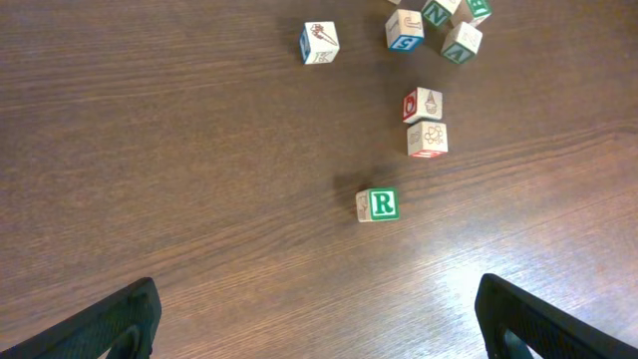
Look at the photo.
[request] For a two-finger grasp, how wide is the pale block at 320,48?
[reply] 4.0 cm
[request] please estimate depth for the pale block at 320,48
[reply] 31.6 cm
